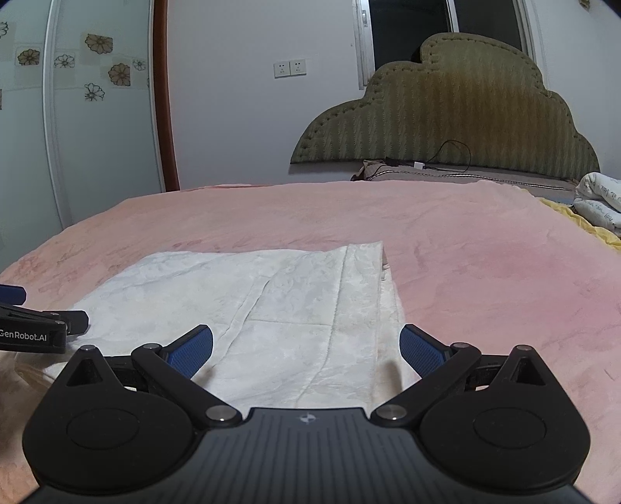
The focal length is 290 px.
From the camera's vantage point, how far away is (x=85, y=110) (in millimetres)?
832

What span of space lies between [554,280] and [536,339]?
133mm

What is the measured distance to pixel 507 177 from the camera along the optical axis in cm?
122.6

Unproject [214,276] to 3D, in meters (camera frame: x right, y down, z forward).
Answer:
(-0.081, 0.014, 0.243)

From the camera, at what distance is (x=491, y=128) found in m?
1.218

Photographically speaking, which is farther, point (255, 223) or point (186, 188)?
point (186, 188)

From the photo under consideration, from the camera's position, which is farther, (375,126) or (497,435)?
(375,126)

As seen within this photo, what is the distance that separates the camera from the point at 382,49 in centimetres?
121.6

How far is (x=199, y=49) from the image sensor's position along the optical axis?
4.067ft

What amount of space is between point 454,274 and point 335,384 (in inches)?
8.70

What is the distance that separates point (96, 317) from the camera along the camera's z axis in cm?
18.8

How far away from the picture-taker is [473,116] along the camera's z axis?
1208 millimetres

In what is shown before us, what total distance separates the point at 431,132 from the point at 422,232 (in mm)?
1142

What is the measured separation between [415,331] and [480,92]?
1.613 m

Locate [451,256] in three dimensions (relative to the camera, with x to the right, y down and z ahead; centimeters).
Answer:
(18.1, -0.4, 33.9)

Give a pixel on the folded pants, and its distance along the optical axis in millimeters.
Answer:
(280, 302), 216 millimeters

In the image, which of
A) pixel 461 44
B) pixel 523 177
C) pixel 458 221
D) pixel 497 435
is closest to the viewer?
pixel 497 435

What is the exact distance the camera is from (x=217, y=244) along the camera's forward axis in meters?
0.419
